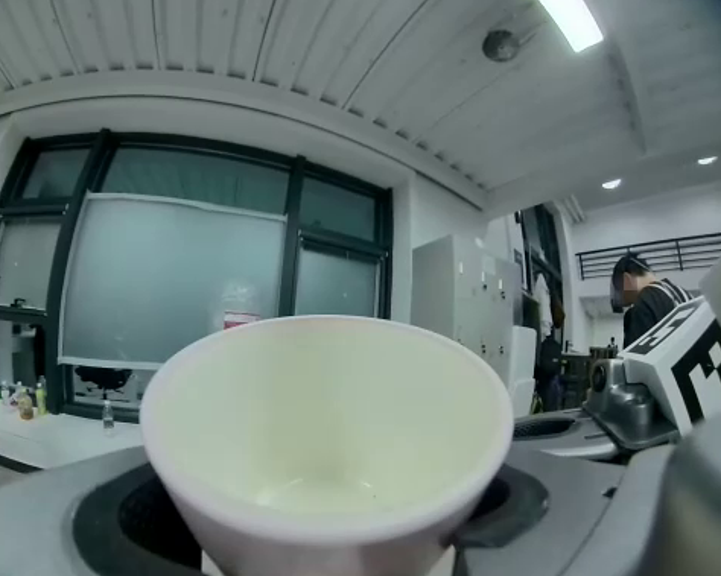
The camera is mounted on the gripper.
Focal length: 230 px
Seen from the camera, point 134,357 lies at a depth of 1013 mm.
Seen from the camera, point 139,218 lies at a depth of 1157 mm.
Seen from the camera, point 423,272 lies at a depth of 1770 mm.
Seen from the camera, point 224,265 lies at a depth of 1447 mm.
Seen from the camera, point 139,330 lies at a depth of 1062 mm.
